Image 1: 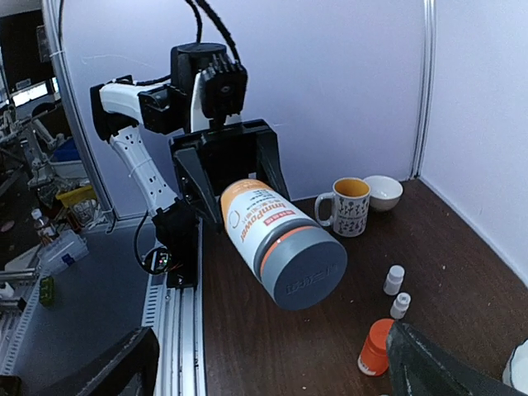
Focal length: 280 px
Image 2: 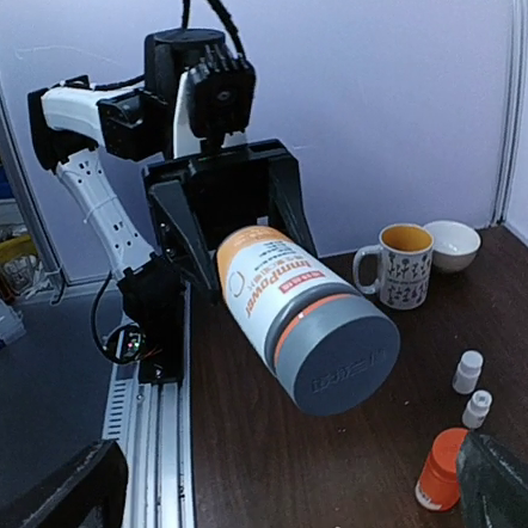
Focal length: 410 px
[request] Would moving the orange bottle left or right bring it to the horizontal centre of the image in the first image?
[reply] left
